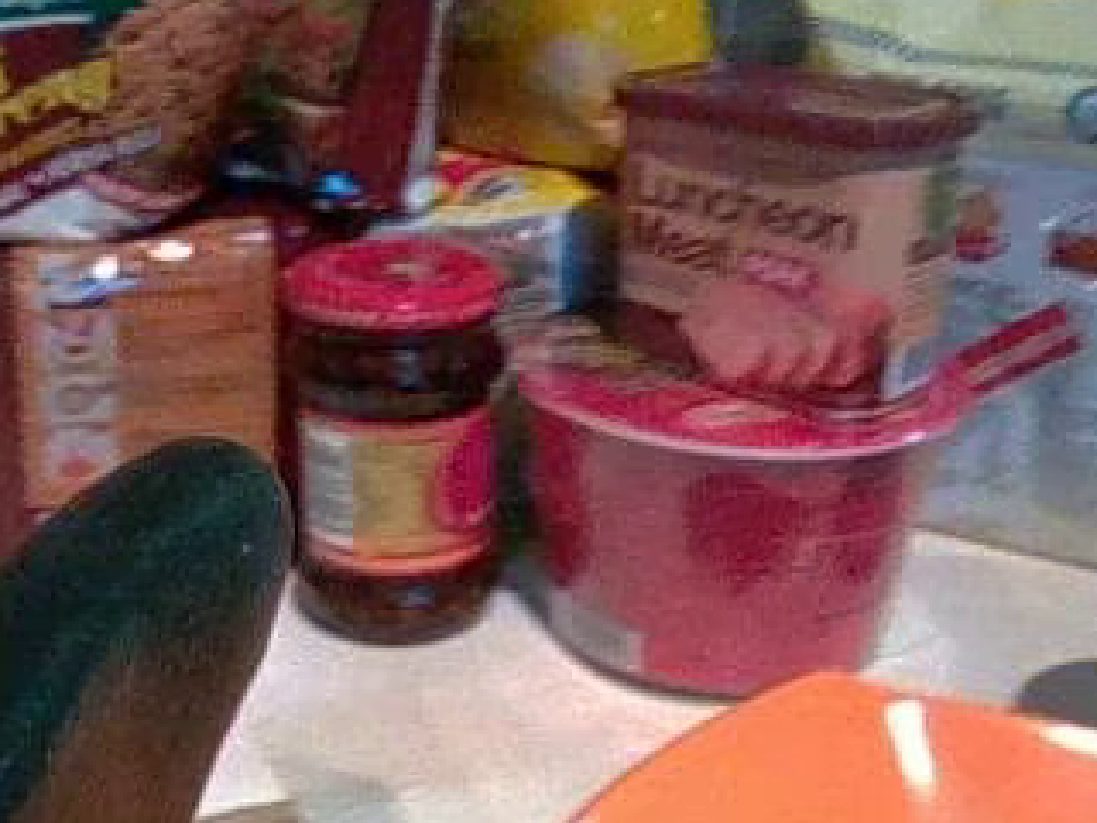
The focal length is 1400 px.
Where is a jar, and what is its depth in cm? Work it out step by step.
Location: (392, 358)
Edges: (392, 238), (392, 639)
Apparent span = 639 - 238 = 401 px
Physical span ≈ 11.4 cm
Distance from the camera = focal length * physical span / apparent span = 1400 * 11.4 / 401 = 39.8 cm
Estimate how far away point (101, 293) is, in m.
0.377
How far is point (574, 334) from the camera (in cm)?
40.5
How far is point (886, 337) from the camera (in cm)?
35.0
